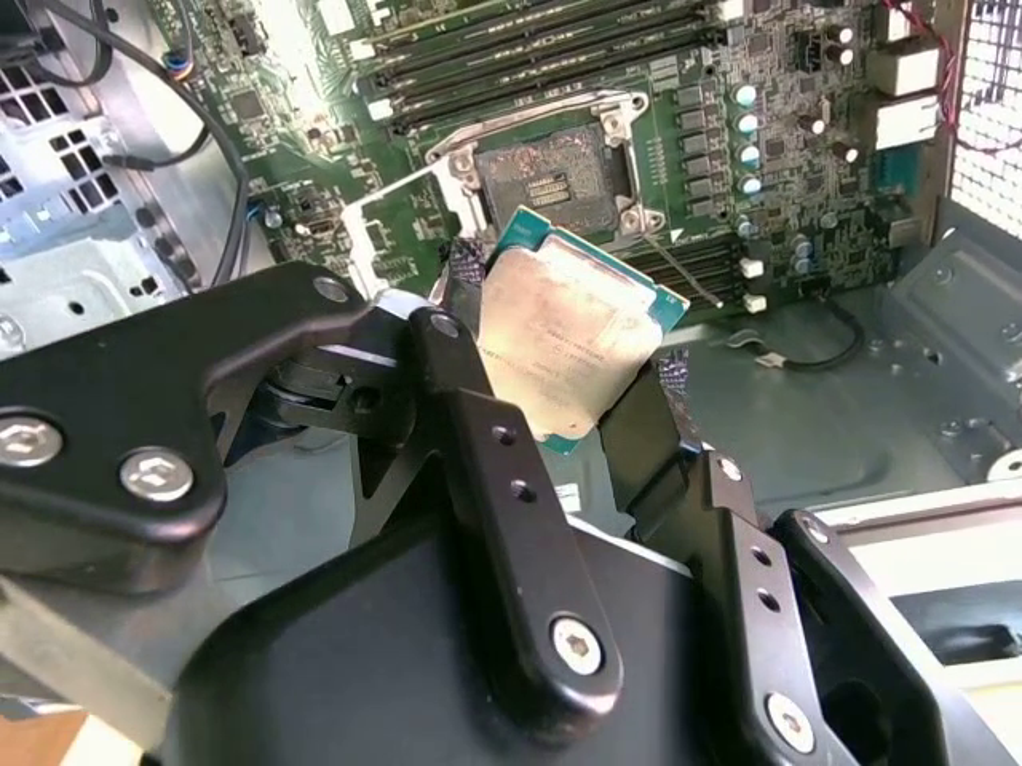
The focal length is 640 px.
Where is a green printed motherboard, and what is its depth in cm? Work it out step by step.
Pixel: (679, 131)
Edge pixels: (246, 159), (915, 159)
Apparent span = 915 - 246 = 669 px
Real span ~ 30.4 cm
Depth = focal length * real span / apparent span = 640 * 30.4 / 669 = 29.1 cm
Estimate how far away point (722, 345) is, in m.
0.328
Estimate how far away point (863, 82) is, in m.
0.270
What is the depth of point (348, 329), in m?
0.101
